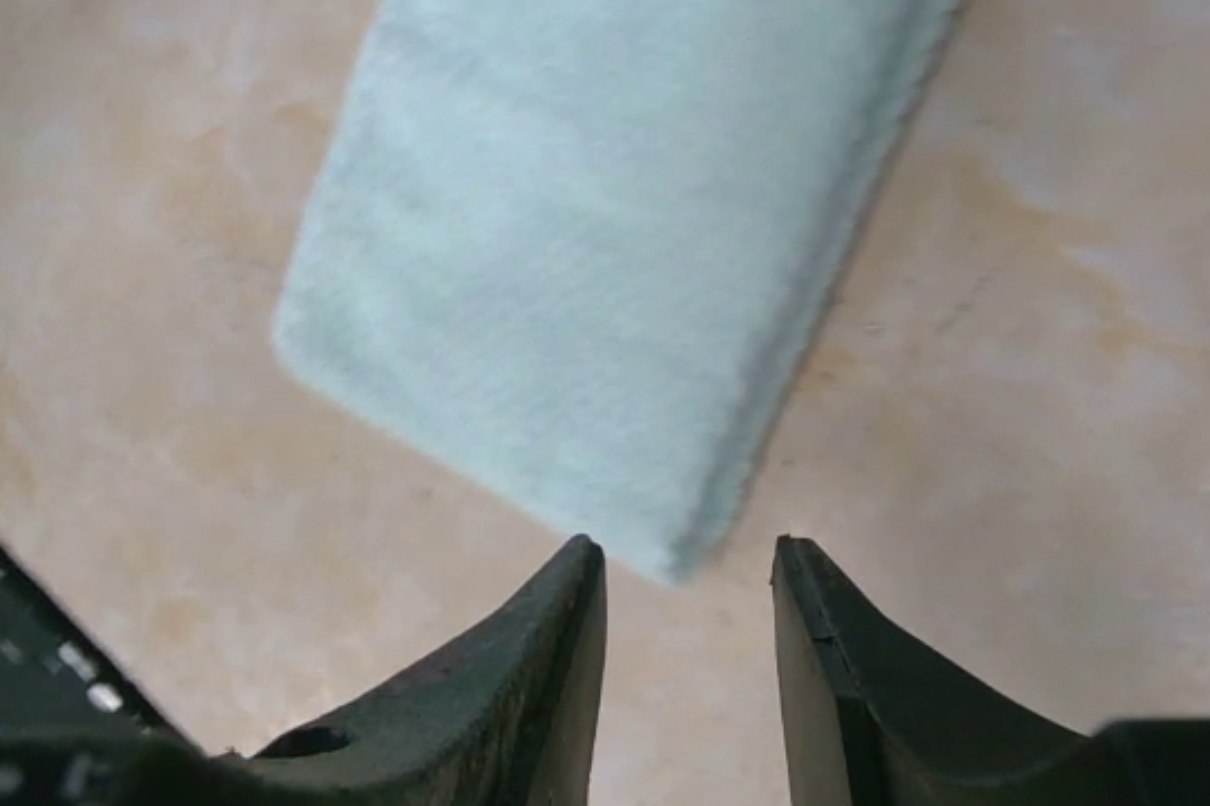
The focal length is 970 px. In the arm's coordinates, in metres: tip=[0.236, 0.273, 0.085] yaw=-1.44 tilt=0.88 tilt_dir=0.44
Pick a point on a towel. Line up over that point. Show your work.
Towel: at (650, 45)
Where the gripper would land: (808, 499)
Error right in the image ≈ -0.035 m
Error up in the image ≈ 0.101 m
Image right, in the arm's axes = (cos(yaw), sin(yaw)) = (cos(-1.44), sin(-1.44)) = (0.130, -0.991)
Image up, in the arm's axes = (-sin(yaw), cos(yaw)) = (0.991, 0.130)
Move = error right × image right + error up × image up = -0.035 × (0.130, -0.991) + 0.101 × (0.991, 0.130) = (0.096, 0.048) m
Goal = tip + move = (0.236, 0.273) + (0.096, 0.048) = (0.332, 0.321) m
Length of the move = √(0.096² + 0.048²) = 0.107 m
Lined up before the move (within 0.02 m)? 0.107 ≥ 0.02, so no
